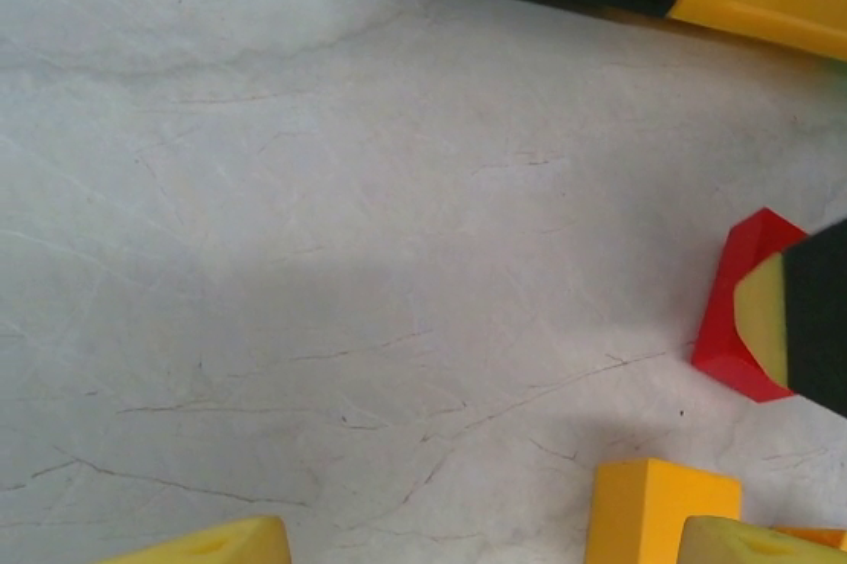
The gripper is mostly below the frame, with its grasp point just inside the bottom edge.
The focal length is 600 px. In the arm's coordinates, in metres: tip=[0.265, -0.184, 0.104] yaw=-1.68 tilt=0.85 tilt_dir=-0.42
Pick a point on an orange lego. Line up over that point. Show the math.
Orange lego: at (660, 534)
Spot straight below the gripper: (382, 545)
Offset right in the image: about 0.070 m
Offset up in the image: about 0.002 m
Image right, in the arm's axes = (cos(yaw), sin(yaw)) = (cos(-1.68), sin(-1.68)) = (-0.109, -0.994)
Image up, in the arm's axes = (-sin(yaw), cos(yaw)) = (0.994, -0.109)
Move = offset right * image right + offset up * image up = 0.070 * (-0.109, -0.994) + 0.002 * (0.994, -0.109) = (-0.006, -0.070) m
Target = tip + move = (0.265, -0.184) + (-0.006, -0.070) = (0.259, -0.254) m
Distance to move = sqrt((-0.006)^2 + (-0.070)^2) = 0.070 m
Lined up to begin with (within 0.02 m)? 0.070 >= 0.02, so no
